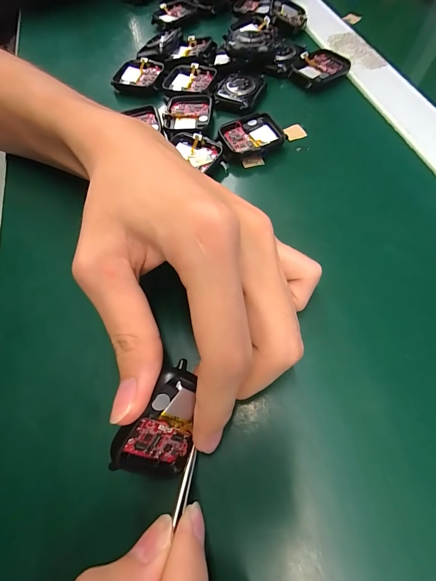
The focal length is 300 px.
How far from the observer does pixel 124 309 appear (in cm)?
11.8

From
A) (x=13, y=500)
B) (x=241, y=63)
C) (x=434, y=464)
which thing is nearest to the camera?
(x=13, y=500)

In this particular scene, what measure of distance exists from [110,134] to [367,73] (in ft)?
0.800

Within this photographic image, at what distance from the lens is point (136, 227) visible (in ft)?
0.389

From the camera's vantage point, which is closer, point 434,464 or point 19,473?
point 19,473

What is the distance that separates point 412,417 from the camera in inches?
9.80

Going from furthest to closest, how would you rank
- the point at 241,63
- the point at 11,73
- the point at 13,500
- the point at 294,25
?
the point at 294,25
the point at 241,63
the point at 11,73
the point at 13,500

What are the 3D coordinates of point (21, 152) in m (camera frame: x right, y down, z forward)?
(-0.147, -0.103, 0.221)

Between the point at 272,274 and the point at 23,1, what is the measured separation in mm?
482

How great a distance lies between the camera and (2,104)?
0.186 metres

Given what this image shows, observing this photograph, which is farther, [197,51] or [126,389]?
[197,51]

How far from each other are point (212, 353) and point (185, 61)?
0.901ft

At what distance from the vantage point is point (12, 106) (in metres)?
0.181

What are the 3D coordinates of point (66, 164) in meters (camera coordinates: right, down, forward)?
(-0.095, -0.079, 0.186)

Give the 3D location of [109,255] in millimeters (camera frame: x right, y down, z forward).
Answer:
(-44, -14, 121)

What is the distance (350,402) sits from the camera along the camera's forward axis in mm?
276

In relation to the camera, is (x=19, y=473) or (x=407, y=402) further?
(x=407, y=402)

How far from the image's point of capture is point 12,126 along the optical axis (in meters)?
0.191

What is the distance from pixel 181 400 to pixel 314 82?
0.879 feet

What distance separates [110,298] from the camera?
0.118 meters

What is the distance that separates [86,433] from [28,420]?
30mm

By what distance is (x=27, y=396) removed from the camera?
0.152 m

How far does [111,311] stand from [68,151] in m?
0.111
